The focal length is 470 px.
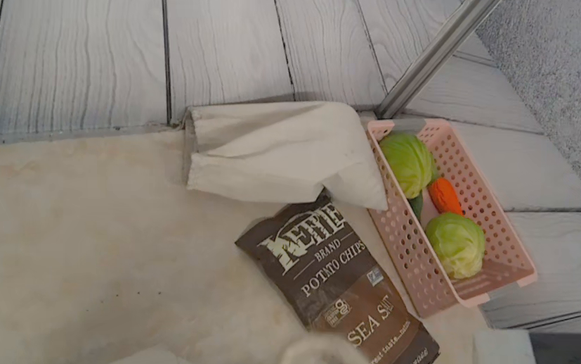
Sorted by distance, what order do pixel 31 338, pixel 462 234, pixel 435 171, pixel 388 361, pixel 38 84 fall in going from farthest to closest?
pixel 435 171, pixel 462 234, pixel 388 361, pixel 38 84, pixel 31 338

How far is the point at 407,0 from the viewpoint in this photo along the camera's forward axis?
2.387 ft

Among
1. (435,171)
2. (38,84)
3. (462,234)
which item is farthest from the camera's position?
(435,171)

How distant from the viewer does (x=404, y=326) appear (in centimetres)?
62.0

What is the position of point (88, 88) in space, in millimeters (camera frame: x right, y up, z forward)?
(-223, 95, 516)

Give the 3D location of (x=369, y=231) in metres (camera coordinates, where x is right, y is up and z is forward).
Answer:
(0.117, -0.072, 0.703)

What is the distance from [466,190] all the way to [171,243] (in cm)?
48.4

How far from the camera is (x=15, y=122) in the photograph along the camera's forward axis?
48.8 cm

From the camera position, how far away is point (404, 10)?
2.406ft

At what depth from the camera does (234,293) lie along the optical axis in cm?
55.4

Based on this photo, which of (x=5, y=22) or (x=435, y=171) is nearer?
(x=5, y=22)

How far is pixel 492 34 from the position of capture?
785mm

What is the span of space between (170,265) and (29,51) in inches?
10.06

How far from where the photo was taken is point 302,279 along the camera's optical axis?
22.58 inches

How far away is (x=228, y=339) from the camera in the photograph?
52.4 centimetres

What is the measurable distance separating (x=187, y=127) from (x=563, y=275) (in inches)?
23.32

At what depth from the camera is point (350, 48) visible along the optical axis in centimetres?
69.0

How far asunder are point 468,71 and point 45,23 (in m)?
0.63

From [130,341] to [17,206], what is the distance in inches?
6.88

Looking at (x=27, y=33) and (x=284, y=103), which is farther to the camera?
(x=284, y=103)

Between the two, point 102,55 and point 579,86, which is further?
point 579,86

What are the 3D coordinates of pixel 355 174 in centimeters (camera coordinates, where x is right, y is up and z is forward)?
(9.0, 0.7, 65.5)

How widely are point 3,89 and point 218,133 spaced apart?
237 mm
